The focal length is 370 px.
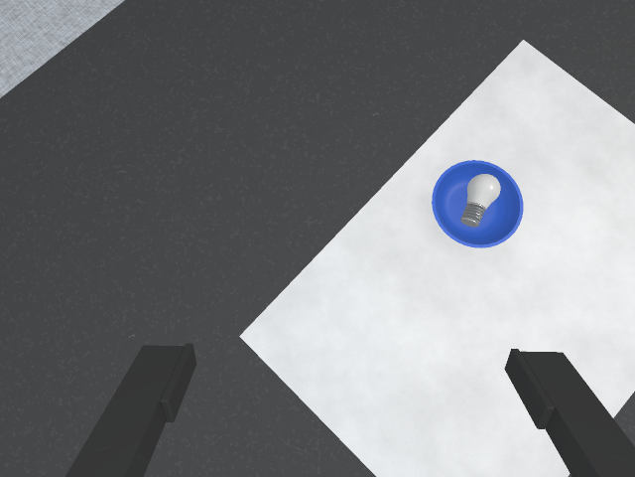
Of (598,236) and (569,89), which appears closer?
(598,236)

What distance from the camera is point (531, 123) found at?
373 mm

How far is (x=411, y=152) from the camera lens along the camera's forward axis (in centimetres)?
37.1

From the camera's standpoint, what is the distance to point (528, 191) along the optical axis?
1.185 feet

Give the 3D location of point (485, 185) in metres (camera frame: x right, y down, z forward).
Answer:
(0.148, -0.047, 0.329)

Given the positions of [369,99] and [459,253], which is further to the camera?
[369,99]

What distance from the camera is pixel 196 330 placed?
13.58 inches

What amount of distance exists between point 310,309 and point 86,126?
0.294 m

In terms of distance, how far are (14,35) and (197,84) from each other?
55.48 inches

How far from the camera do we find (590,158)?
36.6 cm

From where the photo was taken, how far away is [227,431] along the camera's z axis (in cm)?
32.9

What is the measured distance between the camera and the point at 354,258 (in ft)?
1.159

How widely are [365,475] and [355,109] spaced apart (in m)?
0.339

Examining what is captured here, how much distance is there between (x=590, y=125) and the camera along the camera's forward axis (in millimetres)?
371

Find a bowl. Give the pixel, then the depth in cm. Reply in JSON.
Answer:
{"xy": [456, 202], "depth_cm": 35.7}

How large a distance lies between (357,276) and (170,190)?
202mm

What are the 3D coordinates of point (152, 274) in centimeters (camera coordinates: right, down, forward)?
(-15.7, 3.4, 35.5)

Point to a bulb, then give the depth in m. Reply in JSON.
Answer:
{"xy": [479, 198], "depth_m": 0.331}
